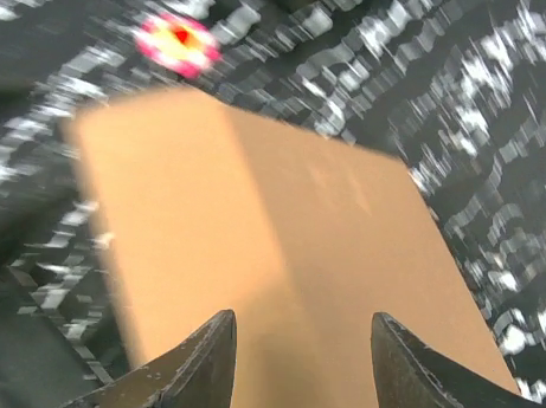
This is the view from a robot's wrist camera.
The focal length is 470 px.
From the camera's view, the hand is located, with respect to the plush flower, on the right.
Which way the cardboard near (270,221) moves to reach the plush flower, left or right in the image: left.
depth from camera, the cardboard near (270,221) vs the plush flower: closer
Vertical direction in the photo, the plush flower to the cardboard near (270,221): down.
